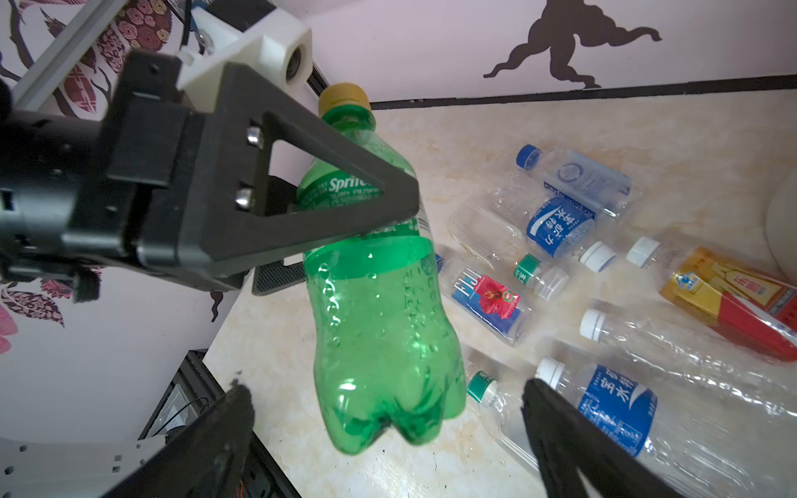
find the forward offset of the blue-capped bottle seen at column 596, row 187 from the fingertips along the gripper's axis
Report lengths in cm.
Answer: 26.1
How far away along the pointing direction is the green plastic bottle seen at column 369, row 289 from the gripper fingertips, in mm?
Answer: 25
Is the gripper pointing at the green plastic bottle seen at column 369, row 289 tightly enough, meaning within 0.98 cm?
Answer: No
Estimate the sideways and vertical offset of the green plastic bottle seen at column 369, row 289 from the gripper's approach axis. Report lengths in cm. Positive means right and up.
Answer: -0.5, 2.3
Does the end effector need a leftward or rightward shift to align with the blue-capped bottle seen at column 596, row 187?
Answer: right
